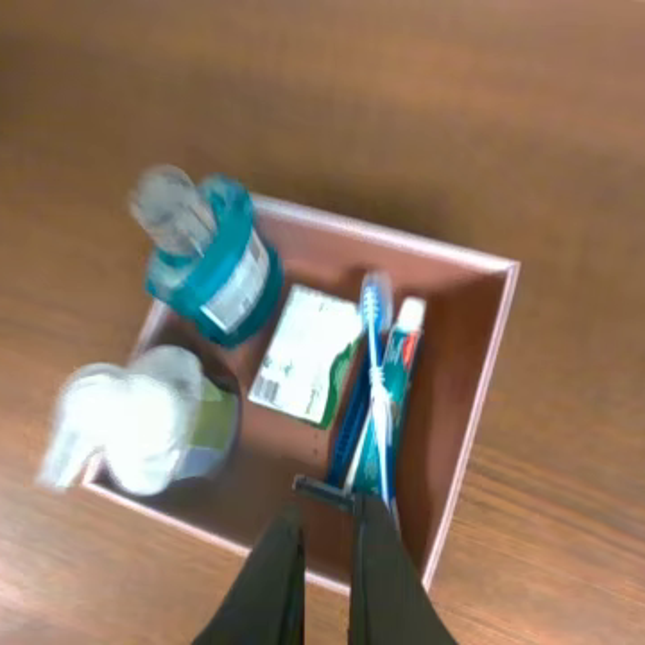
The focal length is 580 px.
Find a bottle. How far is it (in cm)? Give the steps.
Location: (215, 266)
Opposite edges: (146, 279), (255, 227)
Size in pixels = √((255 - 146)² + (279 - 227)²) = 121 px
True size ≈ 7.0 cm
Depth = focal length · true size / size in pixels = 580 · 7.0 / 121 = 33.6 cm
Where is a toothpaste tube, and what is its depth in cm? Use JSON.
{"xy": [364, 482], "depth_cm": 37.8}
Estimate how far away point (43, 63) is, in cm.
53.2
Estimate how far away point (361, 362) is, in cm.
40.4
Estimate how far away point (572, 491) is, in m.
0.369
